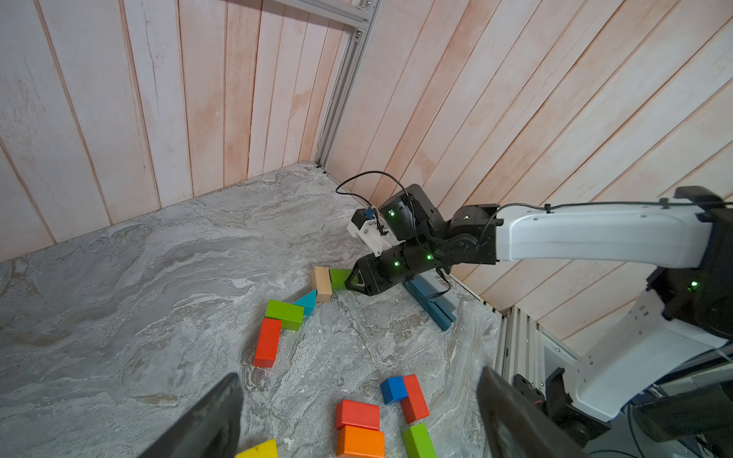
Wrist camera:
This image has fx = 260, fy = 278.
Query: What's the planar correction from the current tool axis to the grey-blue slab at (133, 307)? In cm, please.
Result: left 32.4 centimetres, then down 16.6 centimetres
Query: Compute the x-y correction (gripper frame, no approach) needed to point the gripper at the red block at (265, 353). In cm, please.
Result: left 13.6 centimetres, then down 22.5 centimetres
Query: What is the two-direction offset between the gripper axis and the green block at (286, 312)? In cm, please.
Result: left 12.1 centimetres, then down 21.2 centimetres
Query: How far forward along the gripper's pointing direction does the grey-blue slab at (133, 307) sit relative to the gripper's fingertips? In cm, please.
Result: approximately 22.2 centimetres
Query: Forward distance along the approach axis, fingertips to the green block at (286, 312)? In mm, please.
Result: approximately 262 millimetres
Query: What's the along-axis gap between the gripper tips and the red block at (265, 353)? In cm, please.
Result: approximately 19.6 centimetres
